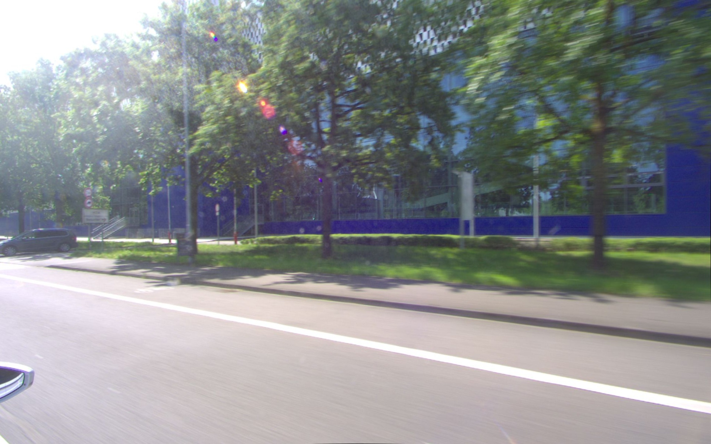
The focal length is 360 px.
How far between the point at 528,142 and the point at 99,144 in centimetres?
2014

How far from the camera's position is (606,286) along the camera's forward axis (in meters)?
7.56

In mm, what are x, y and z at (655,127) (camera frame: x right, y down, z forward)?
(9769, -3169, 11860)

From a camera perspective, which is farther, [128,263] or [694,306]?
[128,263]

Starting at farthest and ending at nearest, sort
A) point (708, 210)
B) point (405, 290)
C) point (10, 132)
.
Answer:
point (10, 132) > point (708, 210) > point (405, 290)

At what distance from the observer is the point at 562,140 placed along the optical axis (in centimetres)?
1190

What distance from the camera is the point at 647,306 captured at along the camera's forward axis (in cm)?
634

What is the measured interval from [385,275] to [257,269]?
4988 mm

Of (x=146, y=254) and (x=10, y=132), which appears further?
(x=10, y=132)

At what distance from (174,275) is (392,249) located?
1072cm

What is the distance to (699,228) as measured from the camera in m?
25.0

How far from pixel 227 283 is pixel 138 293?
2.12 metres

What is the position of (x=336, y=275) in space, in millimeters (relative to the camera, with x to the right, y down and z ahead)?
(-593, 1334, 10747)

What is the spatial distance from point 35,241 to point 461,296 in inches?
1140

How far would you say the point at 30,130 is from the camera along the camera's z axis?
2965 centimetres

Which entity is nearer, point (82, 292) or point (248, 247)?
point (82, 292)

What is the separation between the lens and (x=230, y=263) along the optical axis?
14050 millimetres

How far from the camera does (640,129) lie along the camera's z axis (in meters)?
12.1

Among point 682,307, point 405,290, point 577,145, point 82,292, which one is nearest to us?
point 682,307

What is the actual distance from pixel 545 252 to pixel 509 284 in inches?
417

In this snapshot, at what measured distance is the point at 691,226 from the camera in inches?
992

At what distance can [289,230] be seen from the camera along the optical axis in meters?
45.7

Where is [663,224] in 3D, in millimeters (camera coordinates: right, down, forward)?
(22033, -330, 26018)
